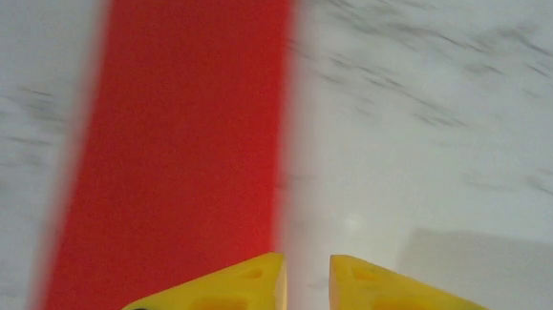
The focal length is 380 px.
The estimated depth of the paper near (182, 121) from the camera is 161 mm.
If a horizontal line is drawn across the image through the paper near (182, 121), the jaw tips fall below it.
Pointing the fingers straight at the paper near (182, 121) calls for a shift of 55 mm left and 7 mm up.
